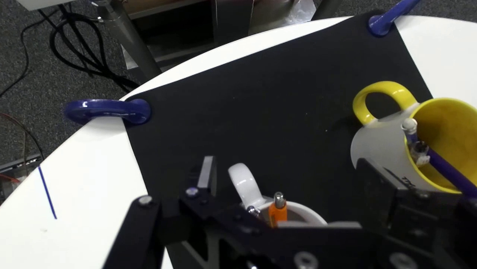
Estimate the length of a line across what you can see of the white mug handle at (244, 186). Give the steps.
Physical span ≈ 1.8 cm
Endpoints: (237, 190), (256, 181)
Apparent span = √((256 − 237)² + (190 − 181)²) = 21 px
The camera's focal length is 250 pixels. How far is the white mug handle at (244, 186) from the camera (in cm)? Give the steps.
Depth = focal length × physical span / apparent span = 250 × 1.8 / 21 = 21.4 cm
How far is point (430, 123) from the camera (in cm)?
26.3
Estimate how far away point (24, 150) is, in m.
1.002
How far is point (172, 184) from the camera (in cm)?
29.4
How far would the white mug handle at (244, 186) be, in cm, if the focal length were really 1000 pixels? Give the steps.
Depth = focal length × physical span / apparent span = 1000 × 1.8 / 21 = 85.7 cm
